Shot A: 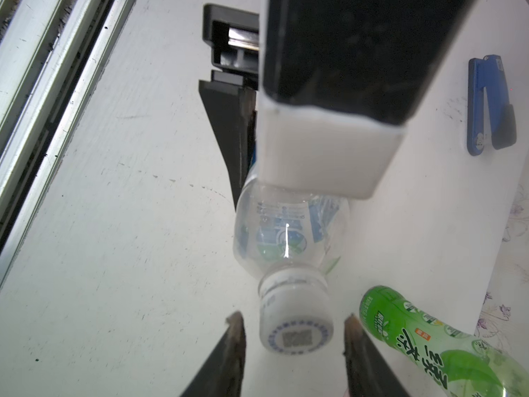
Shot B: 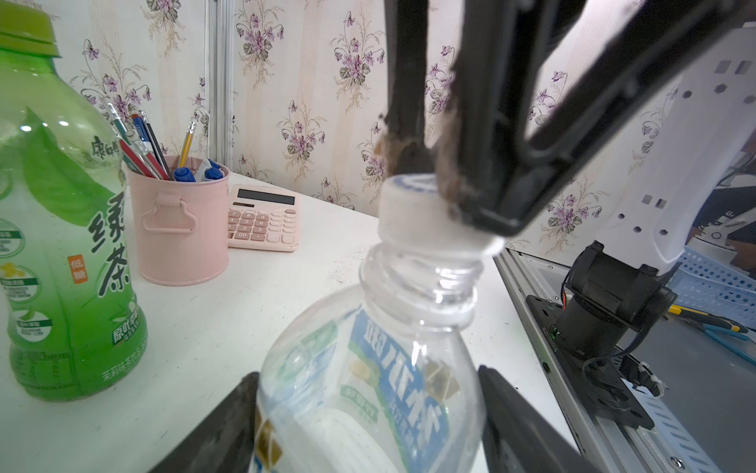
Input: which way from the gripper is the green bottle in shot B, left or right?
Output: left
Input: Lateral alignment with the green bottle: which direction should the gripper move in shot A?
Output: right
